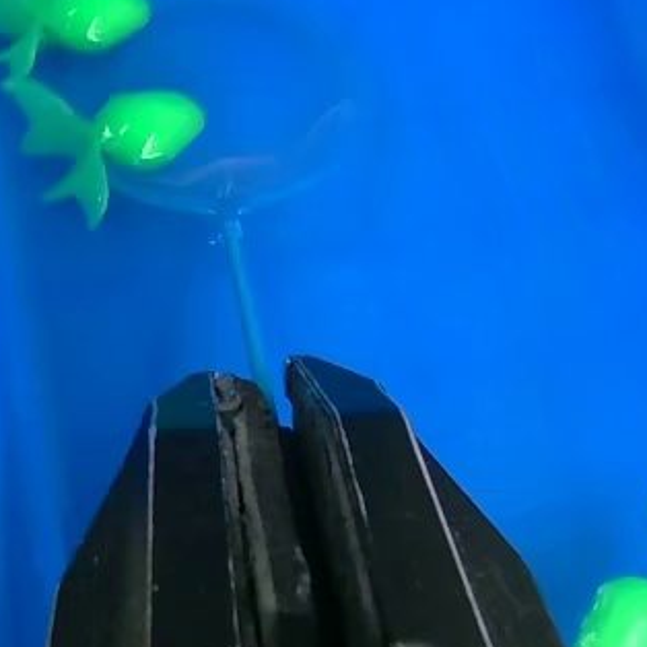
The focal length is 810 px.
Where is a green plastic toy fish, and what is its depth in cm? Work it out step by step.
Location: (137, 132)
Endpoints: (91, 227), (102, 108)
Apparent size = √((102 - 91)² + (227 - 108)²) = 120 px
Physical size ≈ 2.4 cm
Distance = focal length × physical size / apparent size = 810 × 2.4 / 120 = 16.2 cm
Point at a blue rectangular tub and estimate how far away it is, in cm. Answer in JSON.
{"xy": [571, 215], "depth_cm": 19.0}
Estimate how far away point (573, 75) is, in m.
0.204
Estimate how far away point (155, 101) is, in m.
0.164
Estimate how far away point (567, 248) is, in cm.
18.7
